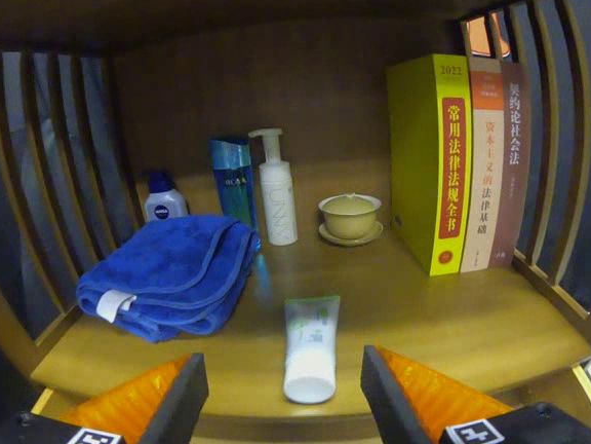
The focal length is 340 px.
The camera sees the saucer seen at (353,243) at a depth of forty-four centimetres.
Measured from the camera, the white tube seen at (311,348) is twenty-three centimetres away.
The estimated depth of the white pump bottle seen at (277,188) from the camera is forty-four centimetres.
The range from the camera to the wooden countertop seen at (438,322) is twenty-eight centimetres.
The depth at the folded blue towel seen at (170,275) is thirty centimetres.
Taking depth into account, the folded blue towel seen at (170,275) and the saucer seen at (353,243) are twenty-four centimetres apart.
